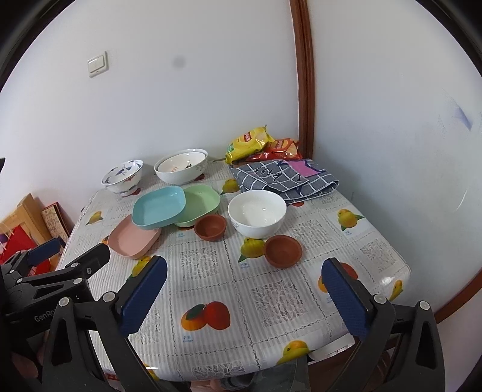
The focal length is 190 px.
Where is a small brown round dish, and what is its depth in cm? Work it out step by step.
Pixel: (283, 252)
Endpoints: (264, 251), (302, 251)
Size in pixels = 302 - 264 = 38 px
Real size: about 7.1 cm
Distance from the camera = focal length * real size / size in pixels = 190 * 7.1 / 38 = 35.5 cm
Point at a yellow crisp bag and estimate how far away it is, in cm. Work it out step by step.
Pixel: (251, 142)
Endpoints: (225, 156), (268, 134)
Size in pixels = sqrt((268 - 225)^2 + (156 - 134)^2) = 48 px
Real size: about 16.9 cm
Distance from the camera = focal length * real size / size in pixels = 190 * 16.9 / 48 = 66.9 cm
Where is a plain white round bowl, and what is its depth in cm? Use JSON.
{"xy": [256, 213], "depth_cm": 43.3}
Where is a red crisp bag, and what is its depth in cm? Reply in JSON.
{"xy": [282, 149], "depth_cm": 62.2}
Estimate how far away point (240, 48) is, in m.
0.519
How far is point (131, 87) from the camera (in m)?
0.493
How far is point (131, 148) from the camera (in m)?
0.625
